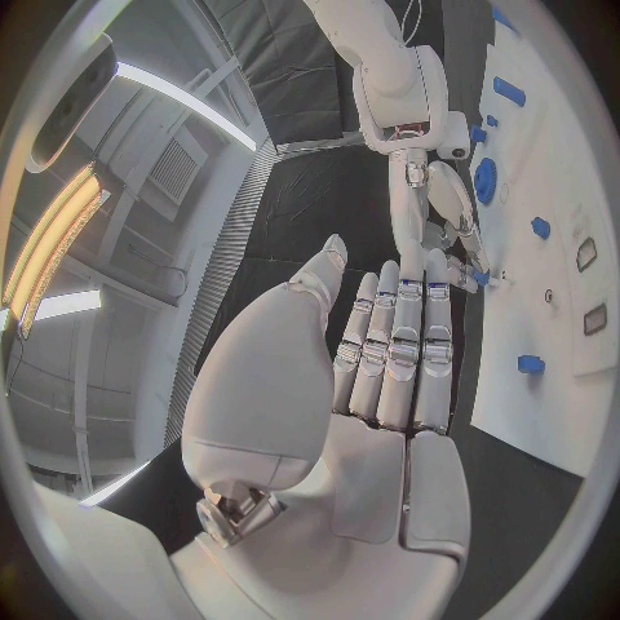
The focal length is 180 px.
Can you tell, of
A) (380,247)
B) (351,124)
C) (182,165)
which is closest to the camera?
(380,247)

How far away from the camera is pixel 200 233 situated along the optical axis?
5.027 ft

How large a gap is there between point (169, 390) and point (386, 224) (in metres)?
1.973

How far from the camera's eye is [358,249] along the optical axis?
2.634 ft

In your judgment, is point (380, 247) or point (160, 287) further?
point (160, 287)

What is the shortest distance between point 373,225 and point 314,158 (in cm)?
70.0

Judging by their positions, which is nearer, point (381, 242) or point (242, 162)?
point (381, 242)

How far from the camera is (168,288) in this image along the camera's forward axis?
151.8 cm

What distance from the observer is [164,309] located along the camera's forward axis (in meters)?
1.455

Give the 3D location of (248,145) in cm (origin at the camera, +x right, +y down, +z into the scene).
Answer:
(-70.7, -146.0, 153.6)

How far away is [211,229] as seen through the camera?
59.03 inches

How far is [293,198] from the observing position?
1.075m

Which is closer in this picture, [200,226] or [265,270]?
[265,270]

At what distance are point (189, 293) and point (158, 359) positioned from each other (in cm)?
69.1

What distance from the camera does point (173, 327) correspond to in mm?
1393

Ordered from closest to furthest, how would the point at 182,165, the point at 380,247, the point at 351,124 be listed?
the point at 380,247 → the point at 351,124 → the point at 182,165

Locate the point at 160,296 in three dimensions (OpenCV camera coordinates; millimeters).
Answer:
(-1641, -127, 1476)

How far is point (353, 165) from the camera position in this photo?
0.945m

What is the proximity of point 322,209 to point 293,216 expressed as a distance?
193 mm

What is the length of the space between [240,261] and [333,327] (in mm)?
805

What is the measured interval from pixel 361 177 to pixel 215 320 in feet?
3.940

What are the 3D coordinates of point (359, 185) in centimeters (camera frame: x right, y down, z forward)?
(26.6, -57.5, 88.7)

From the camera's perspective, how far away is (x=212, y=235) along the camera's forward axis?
1470mm
